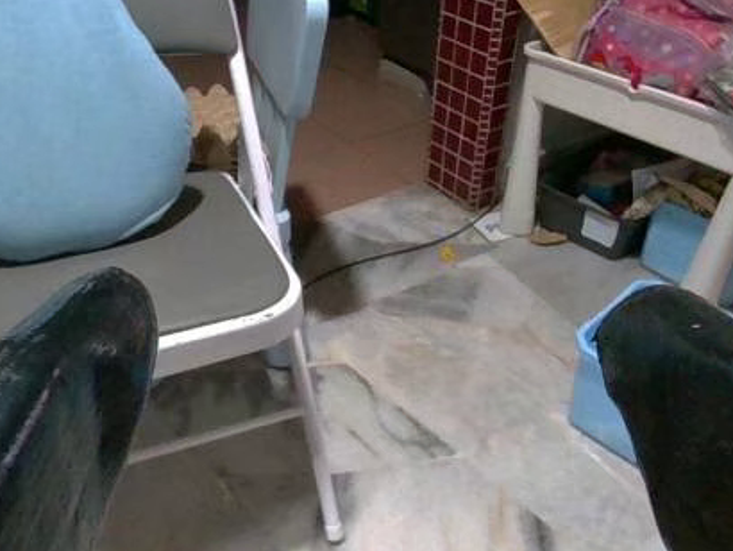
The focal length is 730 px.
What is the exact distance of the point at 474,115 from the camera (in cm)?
161.5

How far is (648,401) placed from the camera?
92 mm

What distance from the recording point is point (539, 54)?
1440mm

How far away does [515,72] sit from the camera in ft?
5.16

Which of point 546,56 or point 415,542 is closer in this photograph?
point 415,542

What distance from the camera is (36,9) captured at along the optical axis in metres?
0.77

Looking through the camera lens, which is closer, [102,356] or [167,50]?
[102,356]

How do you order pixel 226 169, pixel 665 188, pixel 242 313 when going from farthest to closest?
pixel 665 188, pixel 226 169, pixel 242 313

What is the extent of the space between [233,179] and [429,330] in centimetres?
55.3

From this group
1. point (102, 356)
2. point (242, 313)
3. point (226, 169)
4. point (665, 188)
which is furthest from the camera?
point (665, 188)

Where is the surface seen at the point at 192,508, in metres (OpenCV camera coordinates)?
(-0.256, 0.341, 1.042)

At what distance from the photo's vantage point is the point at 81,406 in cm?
7.3

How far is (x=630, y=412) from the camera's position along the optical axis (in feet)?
0.32

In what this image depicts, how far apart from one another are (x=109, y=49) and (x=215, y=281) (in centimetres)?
29.3

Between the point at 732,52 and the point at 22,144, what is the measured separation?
109.0 centimetres

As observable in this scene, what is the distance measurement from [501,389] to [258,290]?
2.033 feet

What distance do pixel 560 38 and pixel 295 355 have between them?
0.88m

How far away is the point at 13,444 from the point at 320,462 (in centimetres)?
96.2

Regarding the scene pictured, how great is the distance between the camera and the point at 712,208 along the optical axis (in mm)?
1417

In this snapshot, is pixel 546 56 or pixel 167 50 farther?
pixel 546 56

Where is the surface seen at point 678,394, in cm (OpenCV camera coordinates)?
(3.5, 1.4, 8.5)

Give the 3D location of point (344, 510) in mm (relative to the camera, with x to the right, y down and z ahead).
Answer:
(-35, 341, 1052)

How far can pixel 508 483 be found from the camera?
1.11 metres
